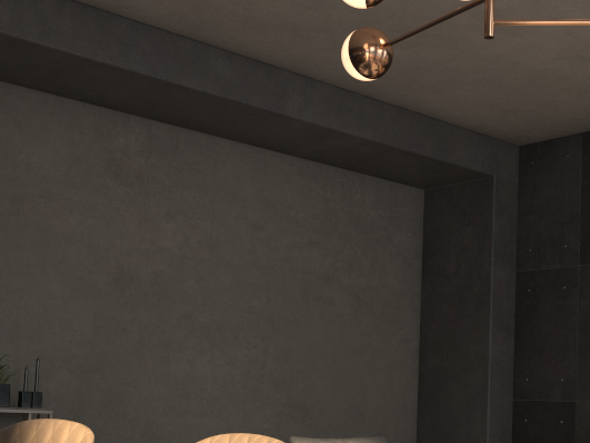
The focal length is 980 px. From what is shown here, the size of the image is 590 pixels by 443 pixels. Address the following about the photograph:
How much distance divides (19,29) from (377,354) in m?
3.82

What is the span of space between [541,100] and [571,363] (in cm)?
195

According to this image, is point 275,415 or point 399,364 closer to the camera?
point 275,415

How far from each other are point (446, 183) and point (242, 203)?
6.21 feet

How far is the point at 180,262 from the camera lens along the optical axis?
667 centimetres

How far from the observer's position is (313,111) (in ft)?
21.7

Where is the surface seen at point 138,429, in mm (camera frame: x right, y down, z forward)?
(-1023, 1348, 6296)

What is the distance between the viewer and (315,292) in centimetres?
742

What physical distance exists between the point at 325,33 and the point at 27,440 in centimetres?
419

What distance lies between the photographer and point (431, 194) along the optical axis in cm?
825

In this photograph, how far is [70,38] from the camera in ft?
18.1

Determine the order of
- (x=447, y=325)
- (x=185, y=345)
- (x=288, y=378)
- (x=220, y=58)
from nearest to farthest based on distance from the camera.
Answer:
(x=220, y=58) < (x=185, y=345) < (x=288, y=378) < (x=447, y=325)

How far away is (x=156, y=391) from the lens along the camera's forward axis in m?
6.42

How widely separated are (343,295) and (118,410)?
2147 mm

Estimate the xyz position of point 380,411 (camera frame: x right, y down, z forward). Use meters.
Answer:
(0.68, 1.51, 7.71)

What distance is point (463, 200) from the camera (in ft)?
26.1

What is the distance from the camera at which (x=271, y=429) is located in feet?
22.9

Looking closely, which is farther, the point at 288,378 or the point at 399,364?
the point at 399,364

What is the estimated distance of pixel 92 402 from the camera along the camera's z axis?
6.11 meters

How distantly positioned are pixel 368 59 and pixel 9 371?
10.8 feet

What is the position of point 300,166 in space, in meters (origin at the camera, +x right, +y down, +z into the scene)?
(0.04, -0.41, 7.47)

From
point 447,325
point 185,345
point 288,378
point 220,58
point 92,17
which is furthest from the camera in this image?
point 447,325

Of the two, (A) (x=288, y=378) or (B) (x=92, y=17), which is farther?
(A) (x=288, y=378)
